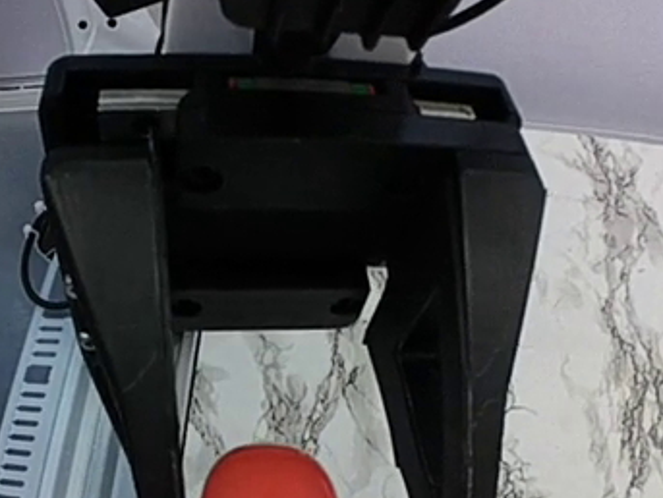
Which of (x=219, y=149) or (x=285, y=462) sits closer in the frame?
(x=285, y=462)

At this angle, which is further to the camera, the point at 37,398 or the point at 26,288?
the point at 26,288

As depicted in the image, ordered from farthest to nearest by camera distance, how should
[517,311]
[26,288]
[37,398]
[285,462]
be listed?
[26,288], [37,398], [517,311], [285,462]

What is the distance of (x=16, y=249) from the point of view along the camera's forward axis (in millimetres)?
498

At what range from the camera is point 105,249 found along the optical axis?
0.340 feet

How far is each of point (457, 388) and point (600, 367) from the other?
0.386 meters

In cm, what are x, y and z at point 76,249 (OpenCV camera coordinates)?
(-4.1, 0.0, 10.2)

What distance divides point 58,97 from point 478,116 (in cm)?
8.9

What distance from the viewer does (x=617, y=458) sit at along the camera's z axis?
1.338ft

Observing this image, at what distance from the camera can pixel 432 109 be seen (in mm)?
139

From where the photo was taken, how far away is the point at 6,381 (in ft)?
1.378

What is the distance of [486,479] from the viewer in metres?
0.109

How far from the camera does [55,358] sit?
1.425 feet

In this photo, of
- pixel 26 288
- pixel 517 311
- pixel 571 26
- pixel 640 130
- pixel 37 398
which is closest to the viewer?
pixel 517 311

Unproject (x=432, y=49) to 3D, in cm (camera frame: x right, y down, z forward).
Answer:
(10.1, -19.7, 63.6)

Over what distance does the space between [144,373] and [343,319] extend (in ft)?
0.251

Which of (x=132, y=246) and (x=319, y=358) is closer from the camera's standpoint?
(x=132, y=246)

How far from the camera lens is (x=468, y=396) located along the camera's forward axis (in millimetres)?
112

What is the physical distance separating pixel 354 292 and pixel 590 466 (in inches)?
12.65

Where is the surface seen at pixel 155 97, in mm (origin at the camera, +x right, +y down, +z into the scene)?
(-34, -30, 125)

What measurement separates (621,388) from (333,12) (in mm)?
428

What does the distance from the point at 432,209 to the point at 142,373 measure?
6.5cm

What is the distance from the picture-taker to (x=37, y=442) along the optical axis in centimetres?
39.1
